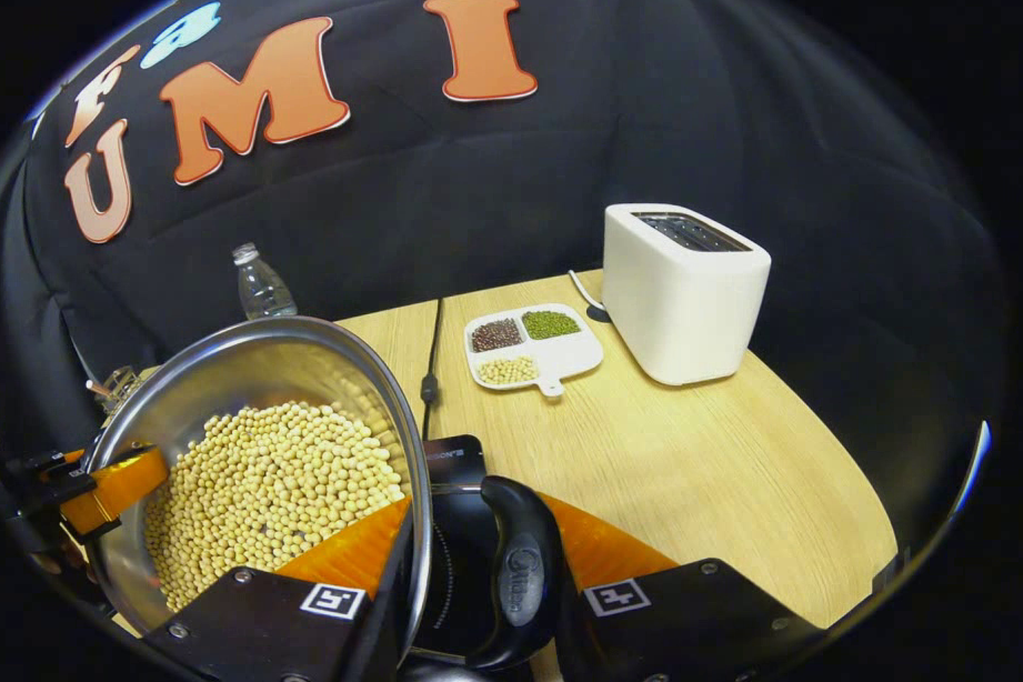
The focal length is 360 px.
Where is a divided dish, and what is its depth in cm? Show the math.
Location: (529, 345)
Edge pixels: (469, 364), (599, 341)
Size in the image = √((599 − 469)² + (364 − 341)²) = 132 px
True size ≈ 16.1 cm
Depth = focal length × true size ÷ size in the image = 360 × 16.1 ÷ 132 = 43.9 cm
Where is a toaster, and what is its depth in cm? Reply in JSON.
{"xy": [684, 291], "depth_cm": 27.1}
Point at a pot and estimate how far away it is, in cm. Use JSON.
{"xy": [258, 380], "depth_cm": 21.4}
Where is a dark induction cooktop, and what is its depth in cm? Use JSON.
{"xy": [455, 458], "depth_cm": 26.5}
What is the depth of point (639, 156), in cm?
53.5
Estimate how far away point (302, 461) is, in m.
0.18
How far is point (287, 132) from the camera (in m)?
0.44
